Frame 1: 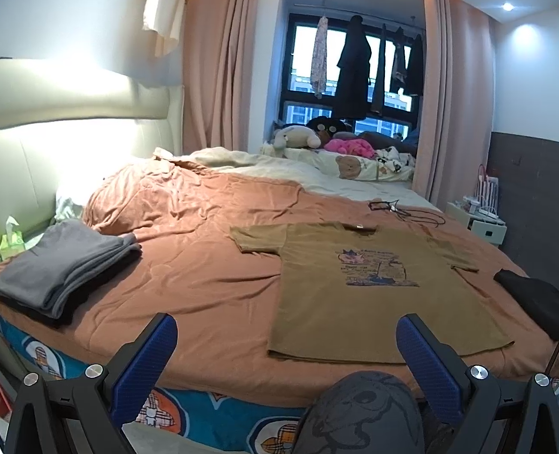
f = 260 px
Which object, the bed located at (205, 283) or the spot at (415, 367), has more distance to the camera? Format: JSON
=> {"estimate": "bed located at (205, 283)"}
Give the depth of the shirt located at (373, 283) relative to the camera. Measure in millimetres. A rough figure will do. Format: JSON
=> {"estimate_mm": 596}
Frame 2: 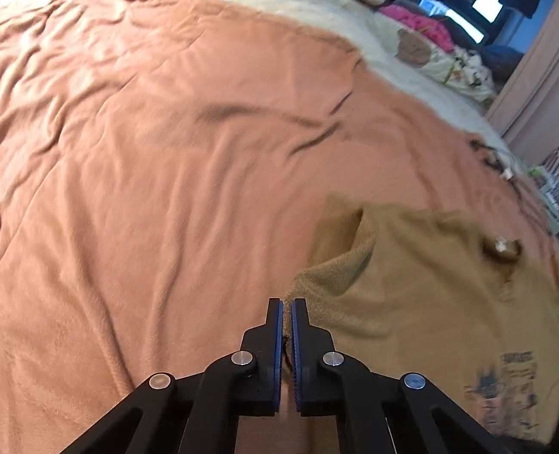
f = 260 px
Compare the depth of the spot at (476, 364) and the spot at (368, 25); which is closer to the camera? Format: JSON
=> {"estimate": "spot at (476, 364)"}
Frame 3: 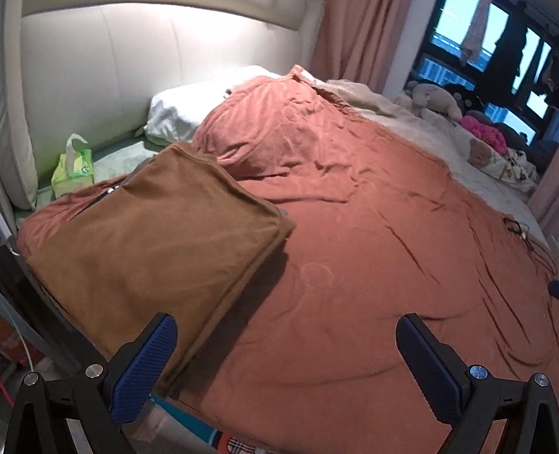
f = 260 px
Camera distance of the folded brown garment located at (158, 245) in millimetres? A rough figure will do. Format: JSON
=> {"estimate_mm": 286}
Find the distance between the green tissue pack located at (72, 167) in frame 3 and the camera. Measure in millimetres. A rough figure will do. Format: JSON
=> {"estimate_mm": 374}
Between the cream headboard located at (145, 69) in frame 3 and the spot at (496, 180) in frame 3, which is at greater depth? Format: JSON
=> {"estimate": "spot at (496, 180) in frame 3"}
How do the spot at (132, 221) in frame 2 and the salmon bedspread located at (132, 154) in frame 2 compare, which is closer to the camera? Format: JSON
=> {"estimate": "spot at (132, 221) in frame 2"}
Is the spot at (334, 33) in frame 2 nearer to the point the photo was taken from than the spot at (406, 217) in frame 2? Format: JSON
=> {"estimate": false}
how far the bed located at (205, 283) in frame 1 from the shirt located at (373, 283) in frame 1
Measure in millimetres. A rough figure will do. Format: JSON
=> {"estimate_mm": 387}
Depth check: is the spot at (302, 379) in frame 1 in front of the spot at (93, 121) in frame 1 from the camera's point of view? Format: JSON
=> {"estimate": true}
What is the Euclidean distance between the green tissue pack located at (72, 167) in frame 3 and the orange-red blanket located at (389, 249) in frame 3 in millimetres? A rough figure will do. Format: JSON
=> {"estimate_mm": 655}
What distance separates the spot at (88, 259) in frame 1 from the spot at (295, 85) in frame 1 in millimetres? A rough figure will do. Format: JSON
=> {"estimate_mm": 2689}
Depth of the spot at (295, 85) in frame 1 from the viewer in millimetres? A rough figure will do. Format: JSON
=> {"estimate_mm": 2530}
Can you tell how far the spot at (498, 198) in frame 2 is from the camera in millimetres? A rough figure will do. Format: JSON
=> {"estimate_mm": 370}
